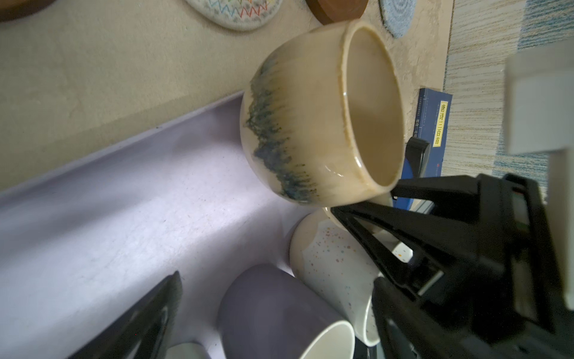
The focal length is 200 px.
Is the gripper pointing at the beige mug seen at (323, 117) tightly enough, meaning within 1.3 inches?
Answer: No
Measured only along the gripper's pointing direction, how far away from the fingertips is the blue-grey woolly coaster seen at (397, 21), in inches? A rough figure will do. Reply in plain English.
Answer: Moving straight along its axis, the tool tip reaches the level of the blue-grey woolly coaster seen at (397, 21) after 11 inches.
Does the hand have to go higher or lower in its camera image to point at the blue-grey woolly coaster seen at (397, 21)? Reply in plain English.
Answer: For the jaws to point directly at the blue-grey woolly coaster seen at (397, 21), the camera frame direction is up.
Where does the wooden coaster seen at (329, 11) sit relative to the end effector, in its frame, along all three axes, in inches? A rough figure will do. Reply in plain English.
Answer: Relative to the gripper's fingertips, the wooden coaster seen at (329, 11) is positioned 2 inches to the right, 5 inches up and 7 inches forward.
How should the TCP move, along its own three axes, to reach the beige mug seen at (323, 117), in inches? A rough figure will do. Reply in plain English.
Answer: The TCP reaches the beige mug seen at (323, 117) after a tool-frame translation of 1 inch to the right, 3 inches up and 1 inch forward.
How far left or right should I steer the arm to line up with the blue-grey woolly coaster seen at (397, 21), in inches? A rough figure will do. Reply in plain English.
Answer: With respect to the gripper tips, the lateral displacement of the blue-grey woolly coaster seen at (397, 21) is 7 inches to the right.
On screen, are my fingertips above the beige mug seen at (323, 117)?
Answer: No.
